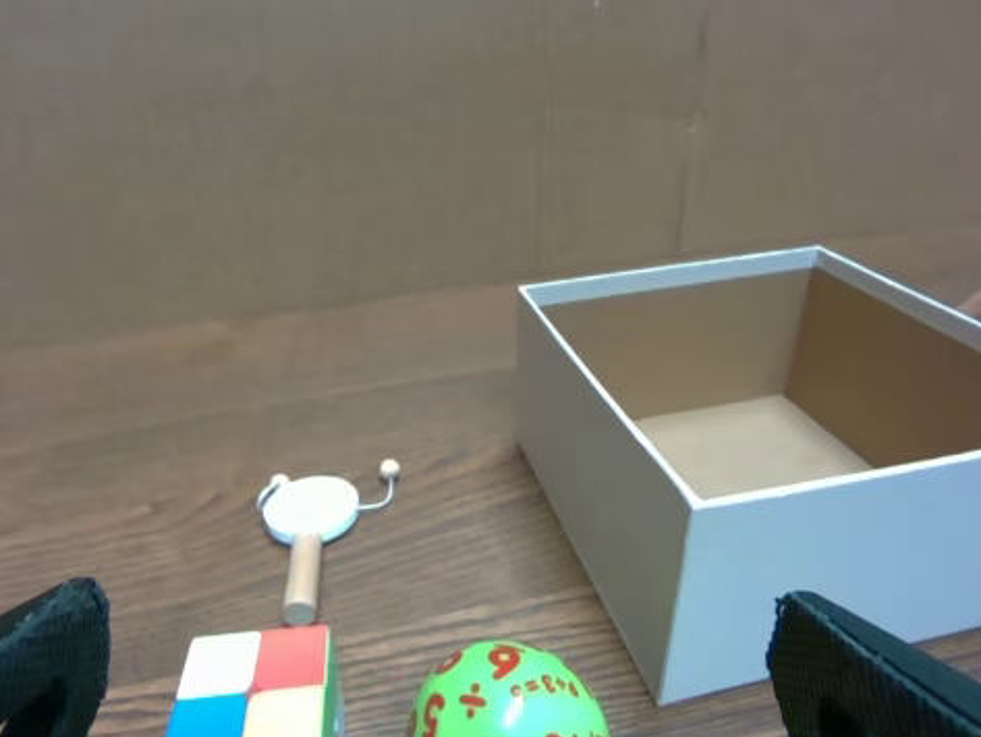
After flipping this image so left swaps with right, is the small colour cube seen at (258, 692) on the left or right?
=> right
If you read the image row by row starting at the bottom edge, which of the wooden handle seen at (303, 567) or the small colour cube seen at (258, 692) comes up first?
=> the small colour cube
